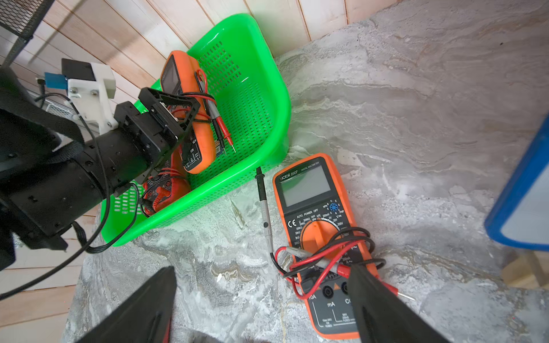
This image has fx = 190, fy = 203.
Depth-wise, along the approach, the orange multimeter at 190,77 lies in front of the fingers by 25.6 centimetres.
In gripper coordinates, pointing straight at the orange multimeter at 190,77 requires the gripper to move up.
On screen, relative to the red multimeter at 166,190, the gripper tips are lower.
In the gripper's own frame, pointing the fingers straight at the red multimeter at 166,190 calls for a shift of 16.1 centimetres to the left and 8.3 centimetres down.
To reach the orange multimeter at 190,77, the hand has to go left.
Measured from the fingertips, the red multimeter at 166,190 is 27.2 centimetres away.
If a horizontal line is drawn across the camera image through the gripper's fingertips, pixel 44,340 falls below it.
